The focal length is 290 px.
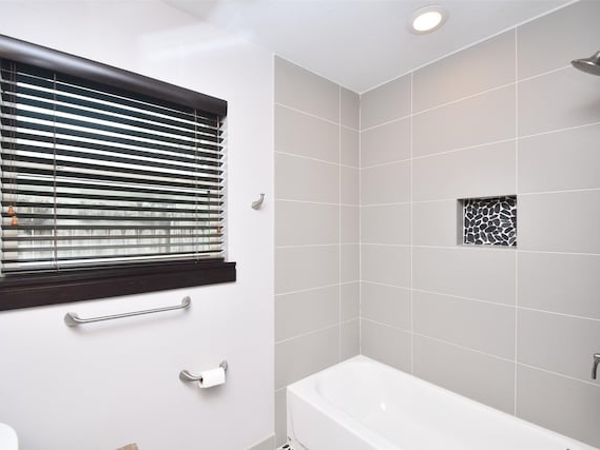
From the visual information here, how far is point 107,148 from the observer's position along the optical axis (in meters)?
1.26

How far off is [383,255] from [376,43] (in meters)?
1.31

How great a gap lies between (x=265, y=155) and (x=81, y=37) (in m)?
0.89

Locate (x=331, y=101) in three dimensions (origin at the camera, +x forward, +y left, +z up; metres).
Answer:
(2.03, -0.22, 0.86)

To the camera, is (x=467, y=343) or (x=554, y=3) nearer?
(x=554, y=3)

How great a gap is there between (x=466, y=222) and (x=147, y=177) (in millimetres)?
1730

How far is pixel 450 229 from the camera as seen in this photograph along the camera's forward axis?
5.54 ft

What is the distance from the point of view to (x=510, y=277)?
57.2 inches

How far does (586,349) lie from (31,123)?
7.97 ft

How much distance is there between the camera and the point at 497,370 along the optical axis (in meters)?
1.51

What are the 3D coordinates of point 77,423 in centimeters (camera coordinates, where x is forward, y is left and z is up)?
(117, 86, -77)

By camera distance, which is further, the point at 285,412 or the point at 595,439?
the point at 285,412

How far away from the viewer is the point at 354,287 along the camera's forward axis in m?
2.18

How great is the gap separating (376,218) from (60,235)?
68.4 inches

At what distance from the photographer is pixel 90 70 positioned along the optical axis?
1.19 metres

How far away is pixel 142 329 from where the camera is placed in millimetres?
1309

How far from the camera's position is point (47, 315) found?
1115 millimetres

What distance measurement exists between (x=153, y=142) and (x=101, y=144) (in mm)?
201

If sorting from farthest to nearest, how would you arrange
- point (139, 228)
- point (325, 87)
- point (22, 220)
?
point (325, 87), point (139, 228), point (22, 220)

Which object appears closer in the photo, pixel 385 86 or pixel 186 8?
pixel 186 8

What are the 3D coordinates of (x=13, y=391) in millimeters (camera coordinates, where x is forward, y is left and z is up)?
(1055, 990, -577)

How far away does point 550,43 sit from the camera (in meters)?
1.33

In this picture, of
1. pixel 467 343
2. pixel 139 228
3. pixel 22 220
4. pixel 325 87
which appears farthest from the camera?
pixel 325 87
